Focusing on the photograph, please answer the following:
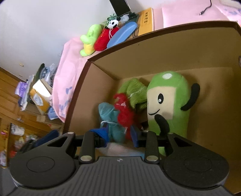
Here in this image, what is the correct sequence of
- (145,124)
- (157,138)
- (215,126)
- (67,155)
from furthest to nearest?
(145,124) → (215,126) → (157,138) → (67,155)

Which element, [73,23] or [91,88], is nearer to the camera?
[91,88]

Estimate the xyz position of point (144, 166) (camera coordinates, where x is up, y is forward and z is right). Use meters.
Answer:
(-0.036, 0.049, 0.012)

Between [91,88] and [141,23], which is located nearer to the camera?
[91,88]

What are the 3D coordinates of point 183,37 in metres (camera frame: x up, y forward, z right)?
(0.096, 0.138, 0.100)

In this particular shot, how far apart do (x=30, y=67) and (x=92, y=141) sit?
1.631 metres

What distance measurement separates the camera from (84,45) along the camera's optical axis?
0.497 meters

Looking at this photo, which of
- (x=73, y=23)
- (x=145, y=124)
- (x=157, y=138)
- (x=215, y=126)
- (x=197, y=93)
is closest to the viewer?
(x=157, y=138)

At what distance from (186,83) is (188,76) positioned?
7.9cm

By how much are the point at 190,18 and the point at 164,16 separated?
0.104m

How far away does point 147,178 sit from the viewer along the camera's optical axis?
0.132 feet

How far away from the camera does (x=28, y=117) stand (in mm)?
1645

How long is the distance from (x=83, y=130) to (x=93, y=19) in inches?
22.68

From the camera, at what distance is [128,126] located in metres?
0.200

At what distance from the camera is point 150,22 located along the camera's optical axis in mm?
335

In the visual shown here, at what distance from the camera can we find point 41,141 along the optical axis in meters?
0.146

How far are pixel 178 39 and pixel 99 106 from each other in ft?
0.666

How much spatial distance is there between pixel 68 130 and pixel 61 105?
41.3 centimetres

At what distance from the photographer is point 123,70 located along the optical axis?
27.1 centimetres

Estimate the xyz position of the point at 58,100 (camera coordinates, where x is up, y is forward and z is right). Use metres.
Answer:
(-0.016, 0.581, -0.363)

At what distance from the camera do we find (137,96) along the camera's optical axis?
0.216m

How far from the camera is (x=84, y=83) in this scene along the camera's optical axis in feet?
0.818
